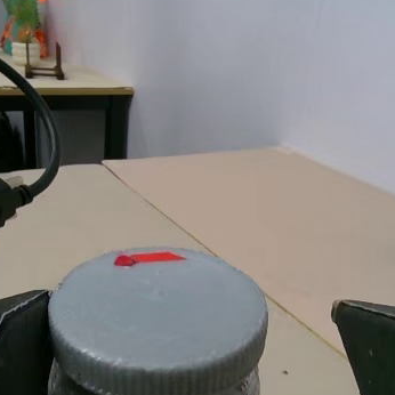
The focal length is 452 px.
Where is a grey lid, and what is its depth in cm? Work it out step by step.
Location: (158, 310)
Edges: (49, 324), (266, 324)
Span in the image = 266 - 49 = 217 px
Real span ≈ 4.3 cm
Distance = focal length · real span / span in the image = 452 · 4.3 / 217 = 9.0 cm
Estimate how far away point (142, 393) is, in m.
0.073
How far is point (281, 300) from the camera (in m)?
0.416
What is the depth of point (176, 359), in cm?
7.6
